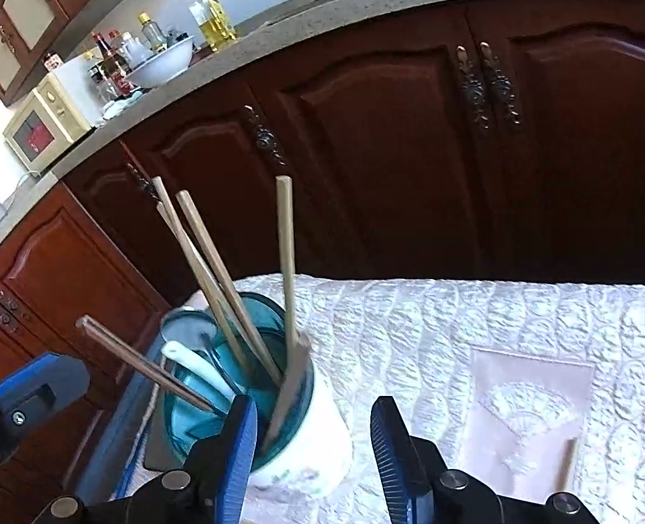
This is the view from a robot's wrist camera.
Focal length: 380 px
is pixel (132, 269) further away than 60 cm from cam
yes
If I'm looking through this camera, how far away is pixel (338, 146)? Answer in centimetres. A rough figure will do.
around 68 cm
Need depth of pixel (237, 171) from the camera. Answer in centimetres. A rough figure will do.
around 79 cm
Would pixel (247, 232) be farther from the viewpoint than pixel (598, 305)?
yes
